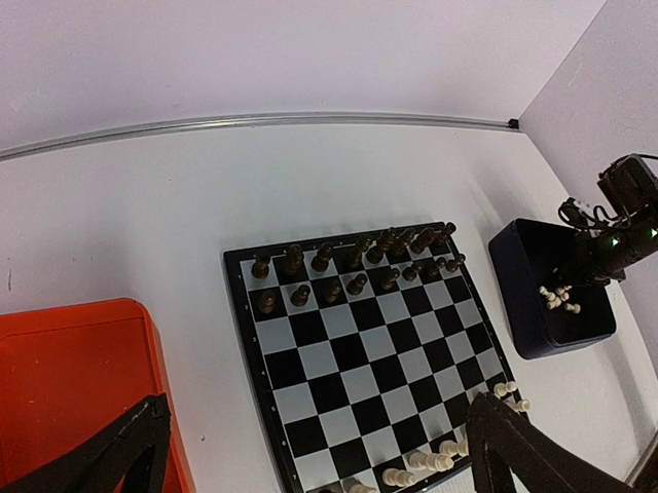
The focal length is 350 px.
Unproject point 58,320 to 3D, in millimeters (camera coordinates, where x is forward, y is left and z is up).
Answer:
(246, 232, -71)

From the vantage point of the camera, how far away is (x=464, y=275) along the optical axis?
40.4 centimetres

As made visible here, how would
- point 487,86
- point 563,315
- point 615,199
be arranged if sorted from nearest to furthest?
point 615,199 → point 563,315 → point 487,86

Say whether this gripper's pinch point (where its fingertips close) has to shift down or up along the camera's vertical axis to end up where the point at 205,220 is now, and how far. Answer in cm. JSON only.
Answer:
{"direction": "up", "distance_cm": 7.6}

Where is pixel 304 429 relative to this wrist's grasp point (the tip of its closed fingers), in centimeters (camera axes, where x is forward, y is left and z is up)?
(17.8, 1.2, -10.9)

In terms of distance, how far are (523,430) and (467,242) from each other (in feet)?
1.375

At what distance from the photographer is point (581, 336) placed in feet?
1.387

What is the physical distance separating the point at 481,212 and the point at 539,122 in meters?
0.399

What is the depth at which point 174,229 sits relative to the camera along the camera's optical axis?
0.355 meters

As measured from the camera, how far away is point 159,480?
80 mm

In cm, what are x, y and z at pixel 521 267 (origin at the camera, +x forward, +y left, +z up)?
(39.2, -25.6, -3.3)

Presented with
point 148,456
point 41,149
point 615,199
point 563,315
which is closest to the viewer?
point 148,456

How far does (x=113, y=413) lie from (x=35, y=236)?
0.216 meters

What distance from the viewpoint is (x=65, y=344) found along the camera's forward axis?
258mm

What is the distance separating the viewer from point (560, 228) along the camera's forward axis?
45.2 cm

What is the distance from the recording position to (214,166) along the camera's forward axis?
41.3 centimetres

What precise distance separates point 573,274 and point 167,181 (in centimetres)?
57.0

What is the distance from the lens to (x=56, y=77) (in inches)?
12.54

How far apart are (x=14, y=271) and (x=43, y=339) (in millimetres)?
92

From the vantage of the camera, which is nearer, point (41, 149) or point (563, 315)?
point (41, 149)

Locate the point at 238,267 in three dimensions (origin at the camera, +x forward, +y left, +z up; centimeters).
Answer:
(33.6, 8.0, -2.6)

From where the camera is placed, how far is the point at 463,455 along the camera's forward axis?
25.8 centimetres

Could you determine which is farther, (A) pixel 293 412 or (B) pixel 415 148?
(B) pixel 415 148

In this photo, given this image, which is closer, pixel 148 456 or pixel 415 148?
pixel 148 456

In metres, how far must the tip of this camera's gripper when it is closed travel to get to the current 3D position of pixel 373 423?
0.229

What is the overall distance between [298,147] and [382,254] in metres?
0.196

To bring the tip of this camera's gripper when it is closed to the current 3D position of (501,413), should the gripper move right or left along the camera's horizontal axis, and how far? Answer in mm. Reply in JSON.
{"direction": "right", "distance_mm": 48}
